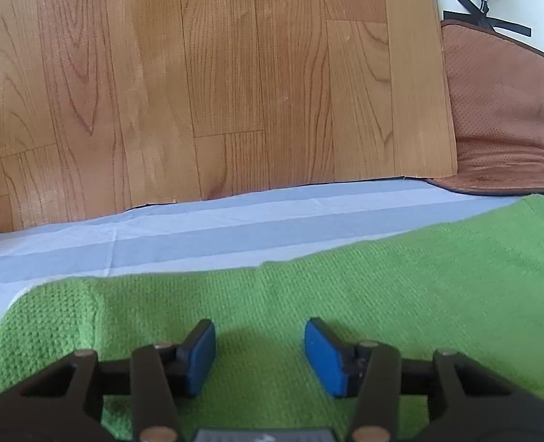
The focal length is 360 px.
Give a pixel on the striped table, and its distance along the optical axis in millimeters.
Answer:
(207, 227), 351 millimeters

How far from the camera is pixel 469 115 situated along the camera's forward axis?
0.484 m

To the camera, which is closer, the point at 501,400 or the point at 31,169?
the point at 501,400

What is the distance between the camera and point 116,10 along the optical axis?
345 millimetres

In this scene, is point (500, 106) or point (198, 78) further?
point (500, 106)

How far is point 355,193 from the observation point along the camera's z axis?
1.427ft

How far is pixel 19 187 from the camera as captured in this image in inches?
15.50

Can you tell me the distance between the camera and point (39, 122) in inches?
14.69

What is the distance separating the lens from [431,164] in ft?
1.572

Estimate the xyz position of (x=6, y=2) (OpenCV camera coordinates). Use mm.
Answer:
(-325, -281, 291)

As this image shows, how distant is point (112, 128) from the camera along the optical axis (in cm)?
40.4

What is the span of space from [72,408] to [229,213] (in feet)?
1.083

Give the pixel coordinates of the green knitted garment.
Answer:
(352, 314)

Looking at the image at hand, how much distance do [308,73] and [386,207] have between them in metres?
0.196

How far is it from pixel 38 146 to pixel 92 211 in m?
0.116

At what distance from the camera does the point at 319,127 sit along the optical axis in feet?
1.505

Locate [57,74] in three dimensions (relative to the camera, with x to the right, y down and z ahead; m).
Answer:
(-0.260, -0.185, 0.357)

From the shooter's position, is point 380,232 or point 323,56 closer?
point 380,232

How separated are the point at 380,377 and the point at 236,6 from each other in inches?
16.95
